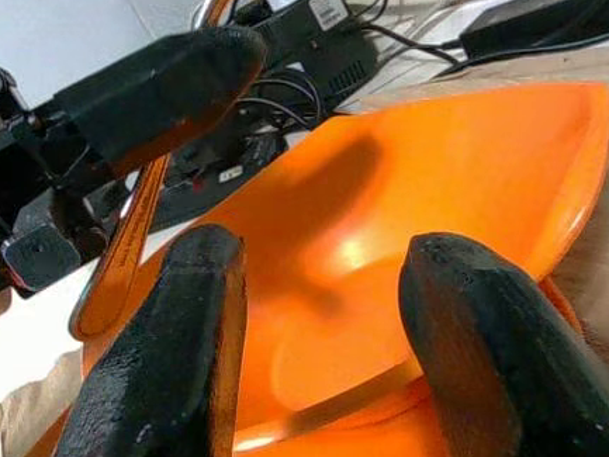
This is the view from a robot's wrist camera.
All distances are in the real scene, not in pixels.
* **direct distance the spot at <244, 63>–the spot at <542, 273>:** 10.5 centimetres.
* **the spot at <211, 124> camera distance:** 17.5 centimetres.
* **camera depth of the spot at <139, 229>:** 17.3 centimetres.
